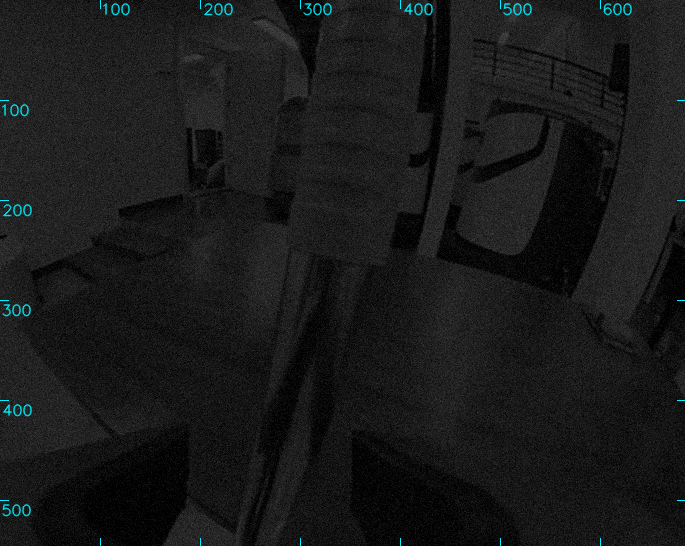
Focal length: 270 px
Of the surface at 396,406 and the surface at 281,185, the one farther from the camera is the surface at 281,185.
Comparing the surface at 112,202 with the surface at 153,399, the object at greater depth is the surface at 112,202.
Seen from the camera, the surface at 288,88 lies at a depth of 3.07 meters.
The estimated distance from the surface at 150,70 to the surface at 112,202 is 1.48 meters.
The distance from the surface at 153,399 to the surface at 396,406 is 0.22 meters.
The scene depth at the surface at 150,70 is 2.02 meters.
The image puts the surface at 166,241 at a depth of 1.87 meters.
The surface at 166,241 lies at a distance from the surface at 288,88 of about 2.52 meters.
